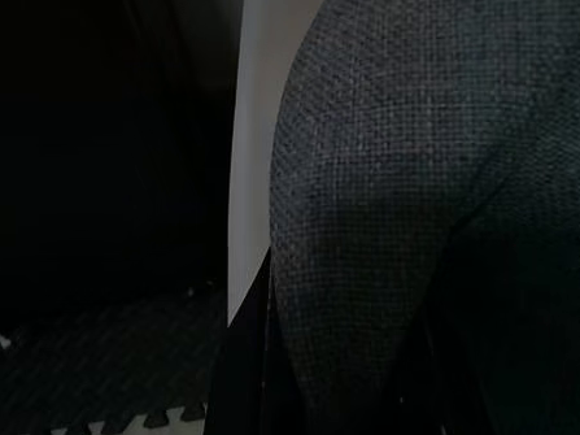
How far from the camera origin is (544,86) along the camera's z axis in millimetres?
66

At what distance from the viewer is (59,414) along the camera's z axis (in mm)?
774

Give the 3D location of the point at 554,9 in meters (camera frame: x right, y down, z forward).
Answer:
(0.034, -0.027, 0.065)

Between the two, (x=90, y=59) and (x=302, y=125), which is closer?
(x=302, y=125)

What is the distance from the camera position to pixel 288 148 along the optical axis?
0.069 m

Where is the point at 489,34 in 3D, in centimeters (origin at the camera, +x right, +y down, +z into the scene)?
(2.6, -2.3, 6.6)

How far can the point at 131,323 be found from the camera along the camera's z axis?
0.813 metres

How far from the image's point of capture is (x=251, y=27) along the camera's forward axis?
41.6 cm

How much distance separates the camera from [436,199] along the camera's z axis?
0.216 feet

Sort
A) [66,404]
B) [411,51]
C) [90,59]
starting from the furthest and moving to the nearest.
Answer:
[66,404]
[90,59]
[411,51]

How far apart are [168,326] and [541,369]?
763 mm

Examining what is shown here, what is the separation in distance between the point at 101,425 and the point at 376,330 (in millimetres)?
808

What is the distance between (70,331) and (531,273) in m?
0.839

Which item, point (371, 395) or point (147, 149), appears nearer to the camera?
point (371, 395)

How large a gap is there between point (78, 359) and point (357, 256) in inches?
32.68

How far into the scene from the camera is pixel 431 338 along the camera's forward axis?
2.93 inches

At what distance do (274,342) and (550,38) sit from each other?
5.4cm

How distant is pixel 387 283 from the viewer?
0.219 ft

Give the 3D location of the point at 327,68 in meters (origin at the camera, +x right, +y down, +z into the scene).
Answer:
(0.005, -0.020, 0.068)

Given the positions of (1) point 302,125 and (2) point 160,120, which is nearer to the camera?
(1) point 302,125

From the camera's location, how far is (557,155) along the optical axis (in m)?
0.076

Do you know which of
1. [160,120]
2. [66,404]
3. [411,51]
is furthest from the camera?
[66,404]
